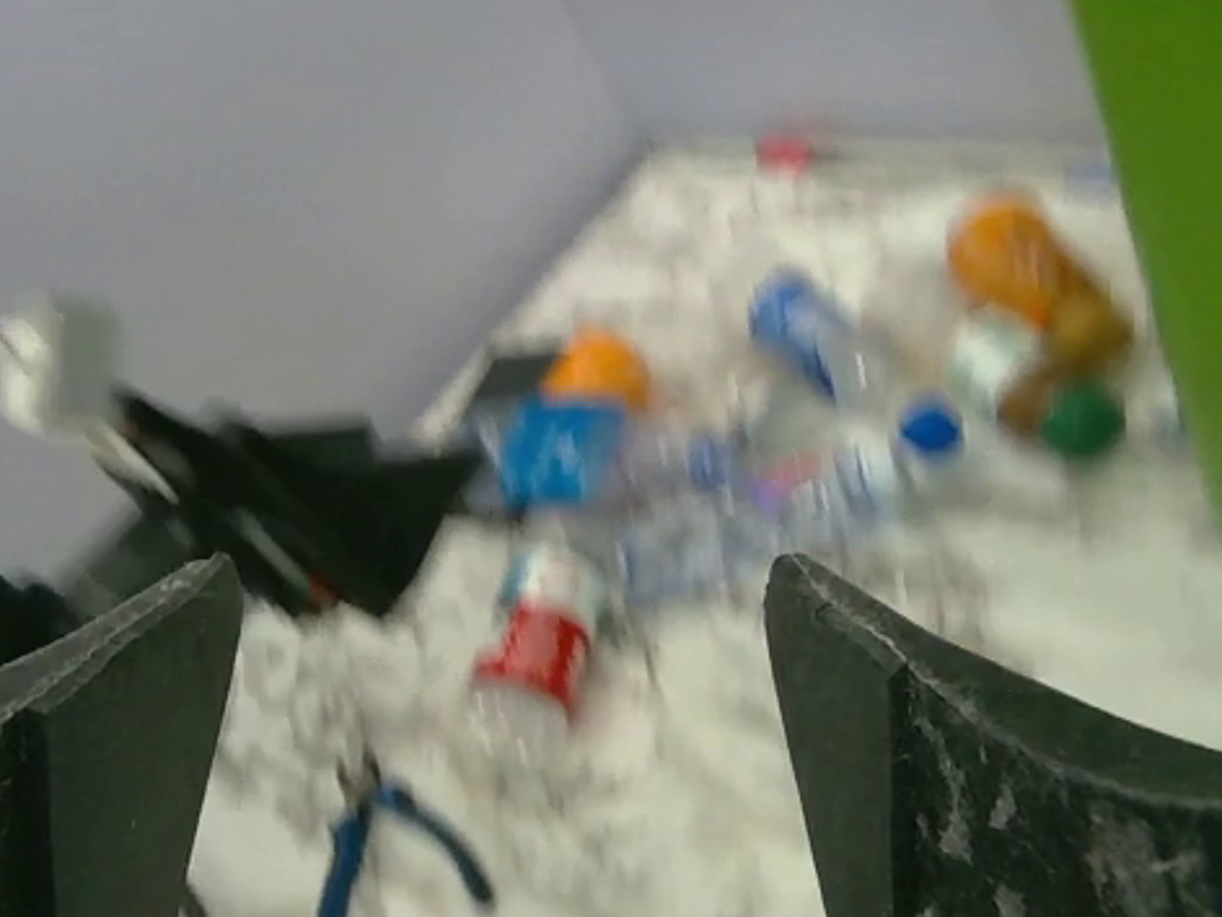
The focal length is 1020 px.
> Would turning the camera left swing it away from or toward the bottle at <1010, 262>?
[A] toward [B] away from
B
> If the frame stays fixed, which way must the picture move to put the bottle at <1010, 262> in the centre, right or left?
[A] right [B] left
B
